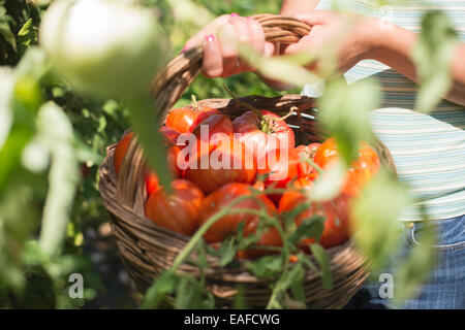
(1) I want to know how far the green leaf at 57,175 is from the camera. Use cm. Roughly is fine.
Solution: 47
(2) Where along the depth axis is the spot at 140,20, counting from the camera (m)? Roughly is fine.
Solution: 0.47
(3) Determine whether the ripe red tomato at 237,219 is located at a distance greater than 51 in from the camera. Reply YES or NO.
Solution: NO
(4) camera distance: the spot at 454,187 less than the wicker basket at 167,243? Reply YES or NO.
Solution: NO
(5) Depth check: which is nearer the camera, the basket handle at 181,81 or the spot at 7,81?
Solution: spot at 7,81
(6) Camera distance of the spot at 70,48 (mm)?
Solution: 463
